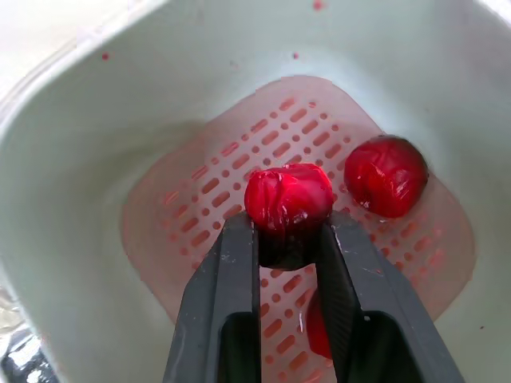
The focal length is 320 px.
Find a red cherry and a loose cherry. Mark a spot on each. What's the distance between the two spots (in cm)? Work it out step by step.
Red cherry: pixel (289, 195), depth ≈ 7.7 cm
Loose cherry: pixel (385, 175), depth ≈ 11.7 cm
Gap across the image ≈ 4.1 cm
Depth gap = 11.7 - 7.7 = 4.0 cm
Total distance = √(gap across the image² + depth gap²) = √(4.1² + 4.0²) = 5.7 cm
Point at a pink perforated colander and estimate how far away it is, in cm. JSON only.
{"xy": [200, 240], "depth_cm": 13.0}
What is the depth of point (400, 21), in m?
0.098
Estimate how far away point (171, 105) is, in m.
0.117
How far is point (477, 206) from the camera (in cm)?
11.4
